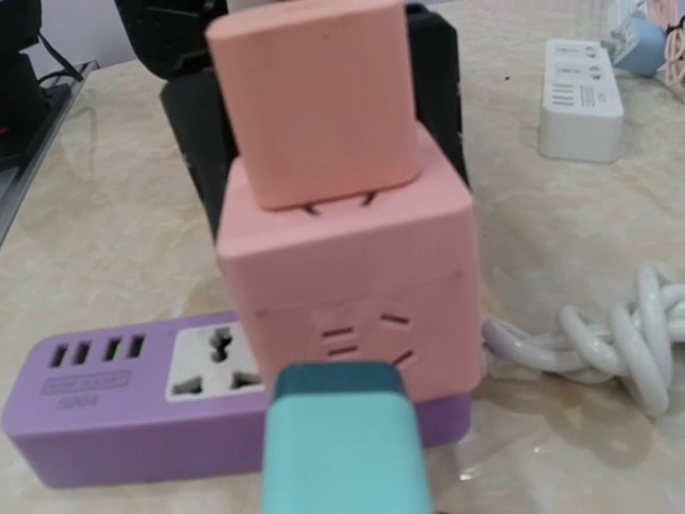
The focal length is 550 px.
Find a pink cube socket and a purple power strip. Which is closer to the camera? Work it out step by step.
Pink cube socket: at (367, 277), depth ≈ 12.2 cm
Purple power strip: at (91, 422), depth ≈ 16.1 cm
Compare the depths: 12.2 < 16.1
Answer: pink cube socket
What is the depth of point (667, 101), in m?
0.38
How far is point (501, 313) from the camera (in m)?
0.22
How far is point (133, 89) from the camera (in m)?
0.53
